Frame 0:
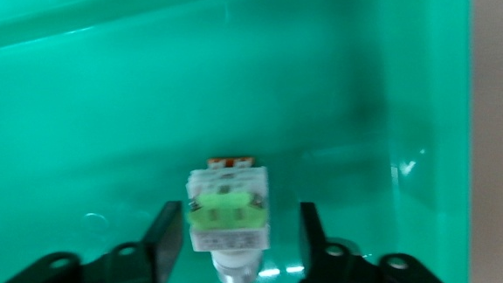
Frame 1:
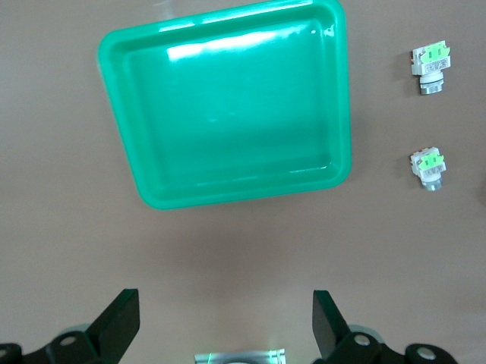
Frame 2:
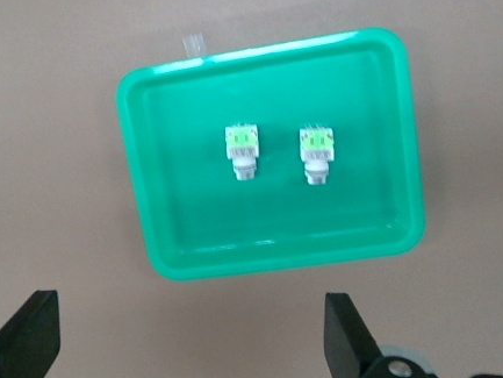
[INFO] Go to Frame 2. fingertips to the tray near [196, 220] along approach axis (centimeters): 40.0
